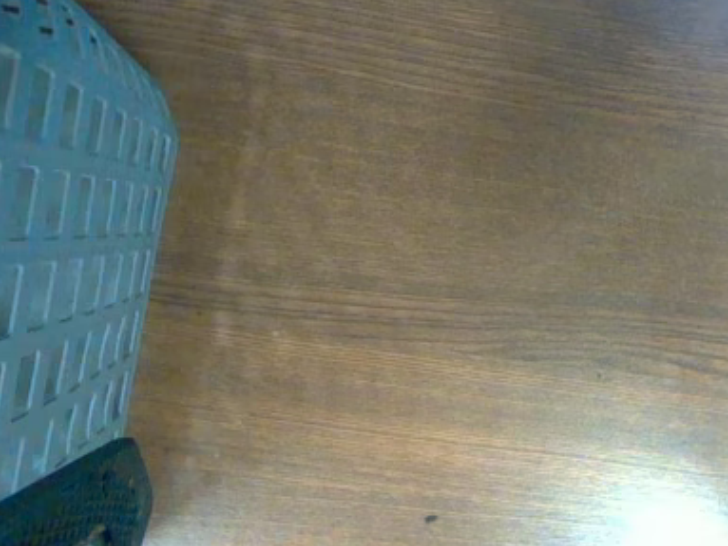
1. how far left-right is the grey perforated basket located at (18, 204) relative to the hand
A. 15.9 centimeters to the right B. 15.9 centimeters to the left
B. 15.9 centimeters to the left
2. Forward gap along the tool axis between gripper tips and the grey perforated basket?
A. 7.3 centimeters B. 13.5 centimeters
B. 13.5 centimeters
